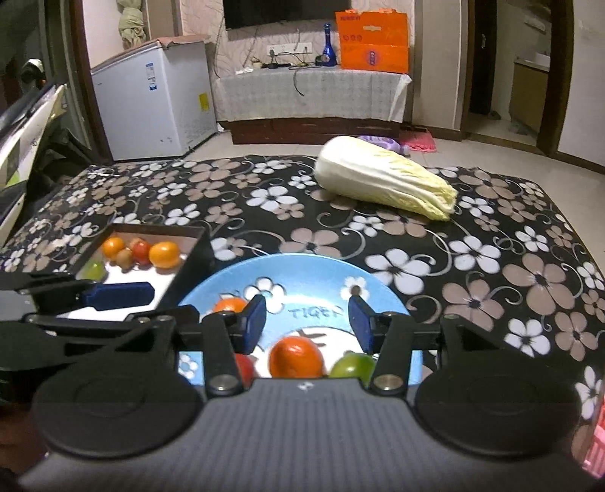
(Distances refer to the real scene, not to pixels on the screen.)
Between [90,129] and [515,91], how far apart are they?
431.2 centimetres

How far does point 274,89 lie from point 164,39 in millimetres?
822

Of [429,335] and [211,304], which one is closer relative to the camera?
[429,335]

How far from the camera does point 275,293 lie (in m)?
0.265

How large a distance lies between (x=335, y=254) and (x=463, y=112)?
2.041m

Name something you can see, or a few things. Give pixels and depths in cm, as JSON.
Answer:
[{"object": "blue plate", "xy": [382, 288], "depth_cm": 23.1}, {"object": "green grape", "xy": [352, 365], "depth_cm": 17.8}]

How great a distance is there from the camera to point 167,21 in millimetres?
1631

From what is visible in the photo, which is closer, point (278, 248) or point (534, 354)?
point (534, 354)

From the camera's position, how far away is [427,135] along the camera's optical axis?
1794mm

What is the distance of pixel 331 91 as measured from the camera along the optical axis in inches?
60.15

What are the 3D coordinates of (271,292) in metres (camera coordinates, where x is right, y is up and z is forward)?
(-0.035, -0.058, 0.265)

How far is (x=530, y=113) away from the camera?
2046 millimetres

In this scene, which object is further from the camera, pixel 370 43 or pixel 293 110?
pixel 293 110

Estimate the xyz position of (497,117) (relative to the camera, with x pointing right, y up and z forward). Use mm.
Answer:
(2172, 1320, 2470)

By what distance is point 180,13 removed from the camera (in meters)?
1.619

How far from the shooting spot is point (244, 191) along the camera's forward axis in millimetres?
448

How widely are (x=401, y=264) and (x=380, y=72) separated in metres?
1.479

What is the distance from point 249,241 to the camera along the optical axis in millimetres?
346
